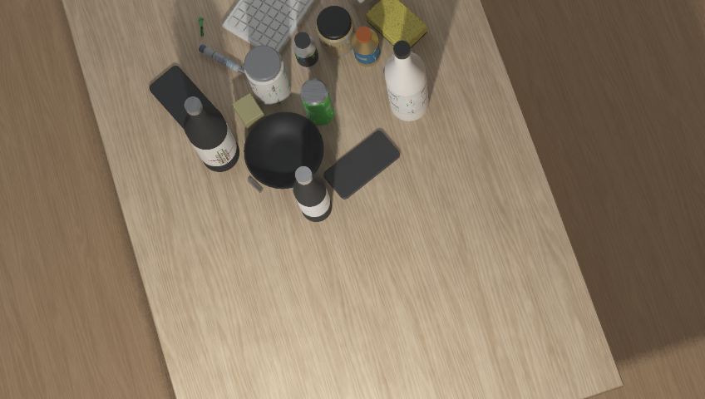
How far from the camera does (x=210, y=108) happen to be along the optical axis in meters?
2.790

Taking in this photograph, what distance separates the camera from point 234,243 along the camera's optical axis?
115.64 inches

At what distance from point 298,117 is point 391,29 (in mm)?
255

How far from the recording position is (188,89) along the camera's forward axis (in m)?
3.018

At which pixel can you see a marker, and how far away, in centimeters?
(221, 59), 302.2 centimeters

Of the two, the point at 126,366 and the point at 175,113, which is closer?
the point at 175,113

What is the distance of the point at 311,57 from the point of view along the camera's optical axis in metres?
2.963

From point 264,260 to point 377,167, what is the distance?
0.924 ft

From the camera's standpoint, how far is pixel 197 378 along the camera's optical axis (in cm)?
287.4

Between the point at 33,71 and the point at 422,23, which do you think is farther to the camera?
the point at 33,71

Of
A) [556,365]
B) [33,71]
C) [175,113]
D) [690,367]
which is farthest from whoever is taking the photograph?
[33,71]

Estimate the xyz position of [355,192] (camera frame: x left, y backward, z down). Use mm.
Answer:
(-6, -2942, -14)

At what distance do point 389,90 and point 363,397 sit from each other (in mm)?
576

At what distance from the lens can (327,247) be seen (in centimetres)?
292.0

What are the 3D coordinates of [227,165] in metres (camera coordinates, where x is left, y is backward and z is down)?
(0.242, -2.948, -0.067)

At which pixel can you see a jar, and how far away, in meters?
(335,31), 2.926 meters

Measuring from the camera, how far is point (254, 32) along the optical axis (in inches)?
119.25

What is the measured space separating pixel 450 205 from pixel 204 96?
21.05 inches

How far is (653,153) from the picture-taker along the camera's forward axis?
139.22 inches
